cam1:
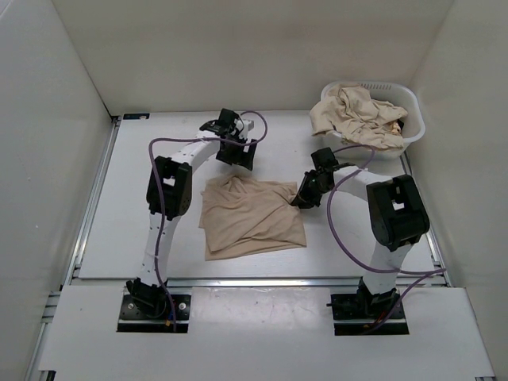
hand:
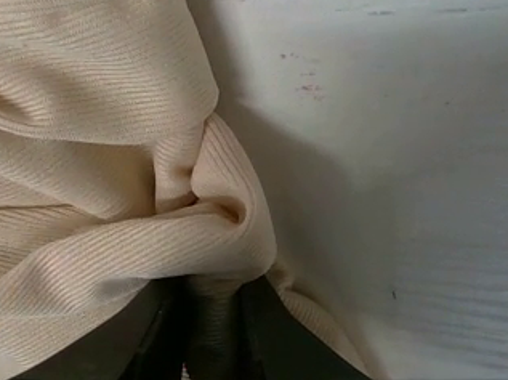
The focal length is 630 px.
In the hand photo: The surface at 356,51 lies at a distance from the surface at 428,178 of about 2.7 centimetres.
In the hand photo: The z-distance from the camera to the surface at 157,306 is 11.0 centimetres.
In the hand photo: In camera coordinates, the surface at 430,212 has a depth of 11.6 centimetres.
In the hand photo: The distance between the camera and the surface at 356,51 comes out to 10.1 centimetres.
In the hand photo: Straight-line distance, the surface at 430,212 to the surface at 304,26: 4.1 centimetres.
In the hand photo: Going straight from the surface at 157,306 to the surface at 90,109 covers 4.0 centimetres.
